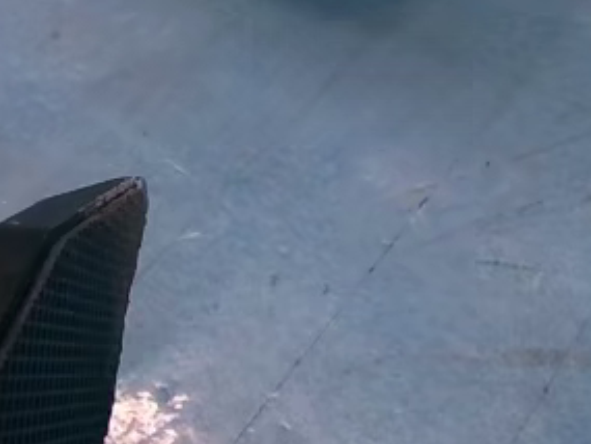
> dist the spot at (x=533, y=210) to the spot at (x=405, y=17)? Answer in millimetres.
64 millimeters
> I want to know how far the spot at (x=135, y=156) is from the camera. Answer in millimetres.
189 millimeters
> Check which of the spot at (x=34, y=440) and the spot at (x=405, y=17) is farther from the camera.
the spot at (x=405, y=17)
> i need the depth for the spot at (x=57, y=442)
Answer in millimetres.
79 millimeters
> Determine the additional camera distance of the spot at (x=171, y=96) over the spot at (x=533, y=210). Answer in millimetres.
33 millimeters
